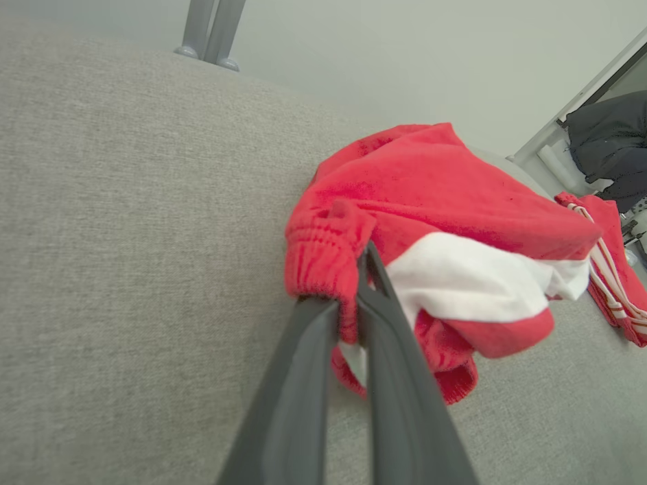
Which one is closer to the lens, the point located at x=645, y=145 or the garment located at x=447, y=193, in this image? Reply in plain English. The garment is nearer.
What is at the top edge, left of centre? Grey metal poles
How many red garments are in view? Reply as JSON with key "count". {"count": 2}
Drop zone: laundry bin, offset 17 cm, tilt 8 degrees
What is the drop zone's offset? The drop zone's offset is 17 cm.
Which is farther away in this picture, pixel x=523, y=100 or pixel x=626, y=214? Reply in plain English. I'd go with pixel x=626, y=214.
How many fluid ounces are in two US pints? 32 fluid ounces
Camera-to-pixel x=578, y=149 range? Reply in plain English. It's about 202.6 centimetres away.
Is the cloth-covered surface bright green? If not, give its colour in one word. Grey
